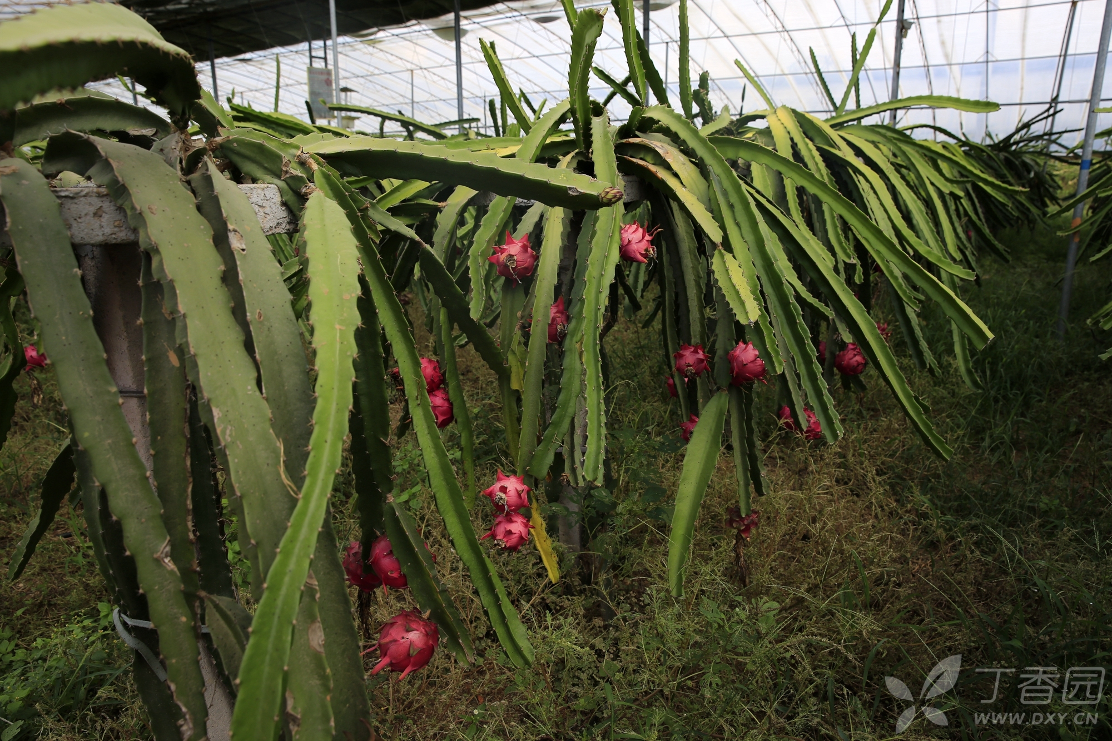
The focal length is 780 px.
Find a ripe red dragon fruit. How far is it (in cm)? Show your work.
Pixel: (406, 643)
Edges: (371, 673), (430, 620)
Apparent span = sqrt((430 - 371)^2 + (673 - 620)^2) = 79 px
Actual span: about 12.0 cm
Distance = focal length * actual span / apparent span = 780 * 12.0 / 79 = 118.5 cm
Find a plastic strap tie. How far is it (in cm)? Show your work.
Pixel: (138, 642)
Edges: (114, 608), (164, 680)
Apparent span = sqrt((164 - 114)^2 + (680 - 608)^2) = 88 px
Actual span: about 12.0 cm
Distance = focal length * actual span / apparent span = 780 * 12.0 / 88 = 106.4 cm
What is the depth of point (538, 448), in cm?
140.6
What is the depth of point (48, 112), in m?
1.033
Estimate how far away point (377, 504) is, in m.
1.107
